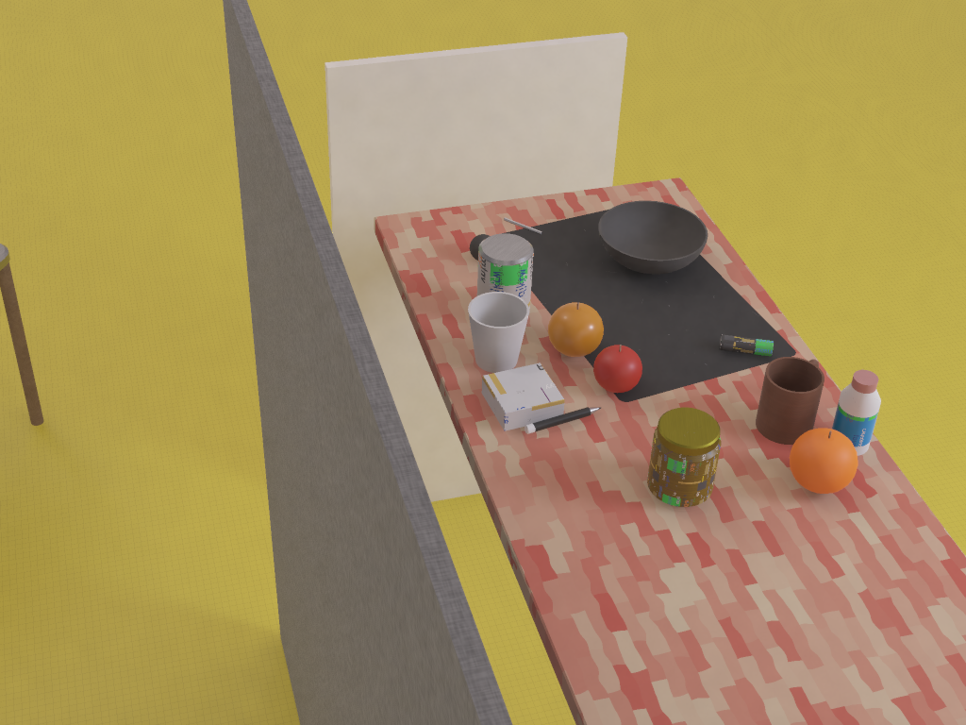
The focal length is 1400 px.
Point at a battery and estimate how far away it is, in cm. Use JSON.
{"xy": [746, 345], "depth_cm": 187.9}
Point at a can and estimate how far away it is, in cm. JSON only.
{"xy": [506, 265], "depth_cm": 185.4}
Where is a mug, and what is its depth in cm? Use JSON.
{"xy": [789, 398], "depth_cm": 170.6}
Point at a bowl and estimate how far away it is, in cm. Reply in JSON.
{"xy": [652, 236], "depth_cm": 209.6}
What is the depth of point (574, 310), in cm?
184.3
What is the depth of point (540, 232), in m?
2.103
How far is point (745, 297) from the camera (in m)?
1.994
